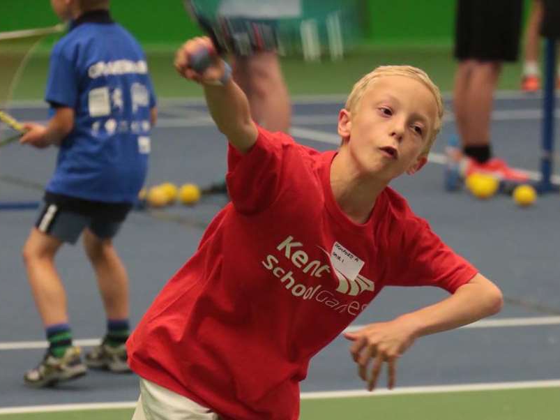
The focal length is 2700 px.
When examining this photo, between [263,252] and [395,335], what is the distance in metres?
0.32

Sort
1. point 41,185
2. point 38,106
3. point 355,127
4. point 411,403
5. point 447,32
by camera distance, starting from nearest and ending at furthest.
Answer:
point 355,127 < point 411,403 < point 41,185 < point 38,106 < point 447,32

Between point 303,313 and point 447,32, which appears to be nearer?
point 303,313

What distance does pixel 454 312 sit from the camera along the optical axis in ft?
16.6

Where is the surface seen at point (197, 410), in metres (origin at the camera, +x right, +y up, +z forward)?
(-0.16, -0.39, 5.21)

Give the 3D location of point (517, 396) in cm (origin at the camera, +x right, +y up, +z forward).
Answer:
(70, -55, 794)

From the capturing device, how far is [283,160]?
4684 millimetres

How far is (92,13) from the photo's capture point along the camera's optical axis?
8.56 m

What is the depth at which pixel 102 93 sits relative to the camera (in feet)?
27.5

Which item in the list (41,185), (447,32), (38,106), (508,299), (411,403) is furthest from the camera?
(447,32)

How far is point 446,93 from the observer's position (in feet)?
76.1

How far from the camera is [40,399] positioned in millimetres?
7868

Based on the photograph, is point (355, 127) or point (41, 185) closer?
point (355, 127)

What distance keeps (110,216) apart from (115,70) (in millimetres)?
457

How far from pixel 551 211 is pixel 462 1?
4.58ft

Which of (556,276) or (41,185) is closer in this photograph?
(556,276)

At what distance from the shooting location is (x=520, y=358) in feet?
28.6

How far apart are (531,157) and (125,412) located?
9773 mm

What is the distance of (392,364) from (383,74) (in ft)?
1.89

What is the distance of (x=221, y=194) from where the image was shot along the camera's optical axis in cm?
1381

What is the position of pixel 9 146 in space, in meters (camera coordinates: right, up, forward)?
(-1.78, 0.42, 17.80)

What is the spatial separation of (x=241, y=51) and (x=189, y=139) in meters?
14.7

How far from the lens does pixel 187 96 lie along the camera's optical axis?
2342cm
